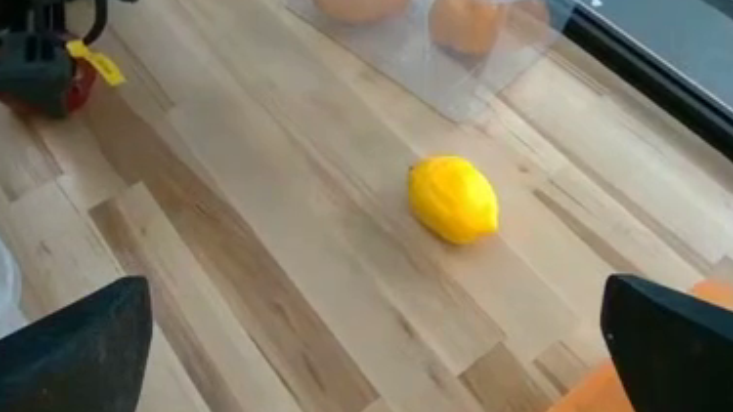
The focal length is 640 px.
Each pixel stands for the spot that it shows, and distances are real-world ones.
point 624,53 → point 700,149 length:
9.7 centimetres
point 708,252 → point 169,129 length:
40.3 centimetres
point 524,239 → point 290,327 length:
17.3 centimetres
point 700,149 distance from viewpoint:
49.5 centimetres
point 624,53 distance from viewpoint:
52.3 centimetres
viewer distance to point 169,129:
49.1 centimetres
